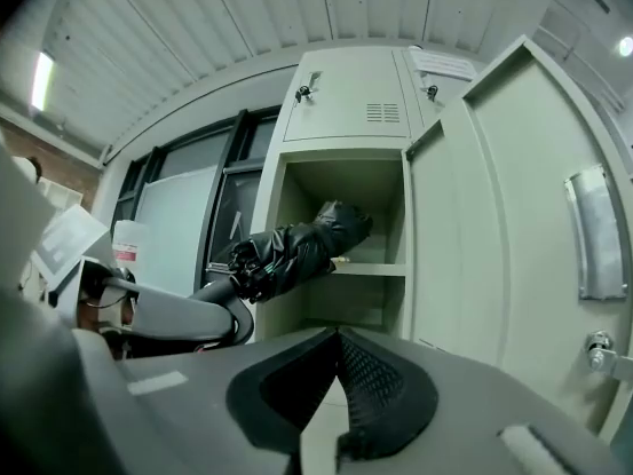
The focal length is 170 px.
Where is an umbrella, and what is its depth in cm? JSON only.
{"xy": [273, 262], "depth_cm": 16.4}
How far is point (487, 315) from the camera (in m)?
0.119
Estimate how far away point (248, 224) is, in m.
1.188
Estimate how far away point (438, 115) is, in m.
0.187
